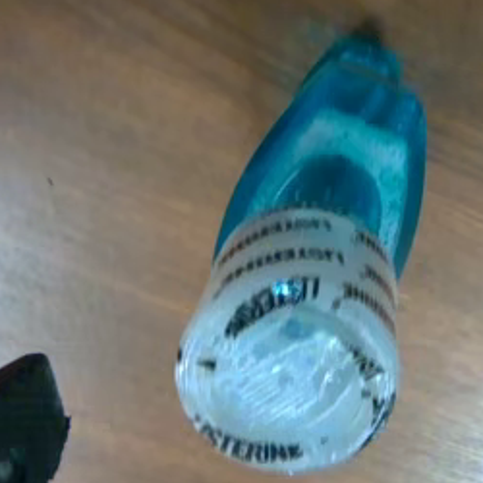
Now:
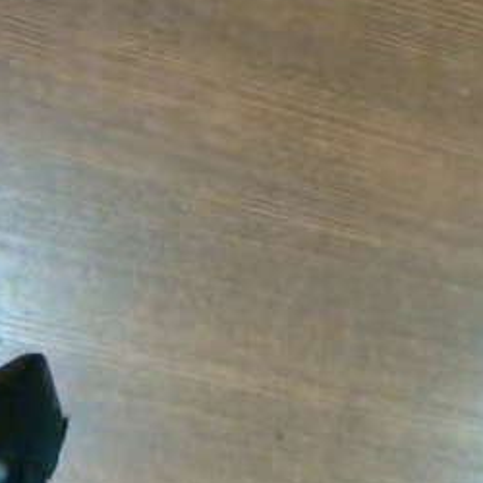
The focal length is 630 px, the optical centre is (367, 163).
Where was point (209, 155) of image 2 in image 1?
[446, 383]
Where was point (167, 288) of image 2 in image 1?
[388, 471]
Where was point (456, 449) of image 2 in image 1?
out of view
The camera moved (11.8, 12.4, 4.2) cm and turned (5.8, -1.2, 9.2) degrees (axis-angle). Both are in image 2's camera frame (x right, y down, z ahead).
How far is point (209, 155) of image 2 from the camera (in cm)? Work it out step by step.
In image 1: (446, 383)
Lens distortion: small
With the camera's turn undone = (446, 383) rotated by (-5.8, 1.2, -9.2) degrees = (504, 441)
Disparity in x = 504 - 209 = 295 px
Pixels from centre = 504 - 367 = 137 px
Depth = (focal length * move right - pixels from centre * move ahead) / disparity = (630 * 11.8 - 137 * 4.2) / 295 = (7434 - 575.4) / 295 = 6858.6 / 295 = 23.2 cm
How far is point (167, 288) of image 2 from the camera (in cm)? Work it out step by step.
In image 1: (388, 471)
Lens distortion: small
With the camera's turn undone = (388, 471) rotated by (-5.8, 1.2, -9.2) degrees = (460, 546)
Disparity in x = 460 - 167 = 293 px
Pixels from centre = 460 - 367 = 93 px
Depth = (focal length * move right - pixels from centre * move ahead) / disparity = (630 * 11.8 - 93 * 4.2) / 293 = (7434 - 390.6) / 293 = 7043.4 / 293 = 24.0 cm
